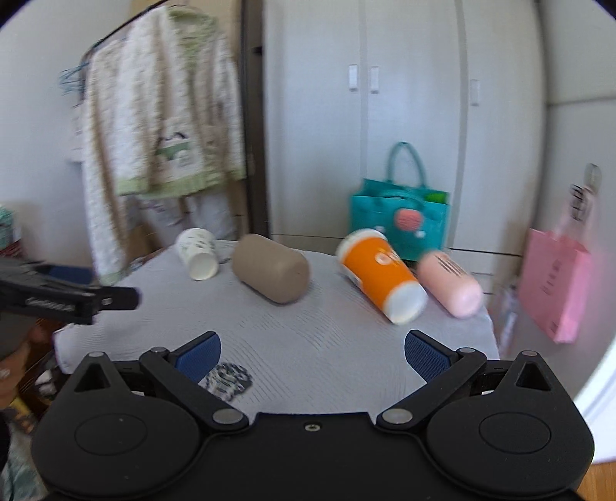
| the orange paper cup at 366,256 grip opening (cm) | 7 |
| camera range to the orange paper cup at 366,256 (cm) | 40 |
